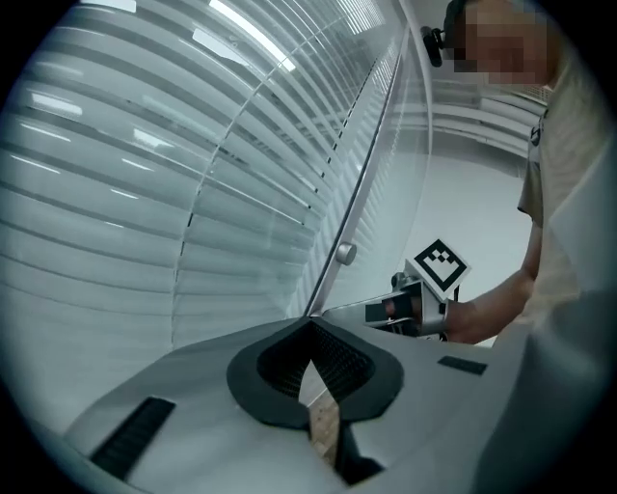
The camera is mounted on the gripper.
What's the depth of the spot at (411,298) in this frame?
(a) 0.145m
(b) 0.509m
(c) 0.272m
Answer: a
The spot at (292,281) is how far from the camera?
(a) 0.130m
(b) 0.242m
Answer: b
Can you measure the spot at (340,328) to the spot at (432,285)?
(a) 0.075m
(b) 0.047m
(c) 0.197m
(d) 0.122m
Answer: d
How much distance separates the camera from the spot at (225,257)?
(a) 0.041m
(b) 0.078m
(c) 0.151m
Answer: c
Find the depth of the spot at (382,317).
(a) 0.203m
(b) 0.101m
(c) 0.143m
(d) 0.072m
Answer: c
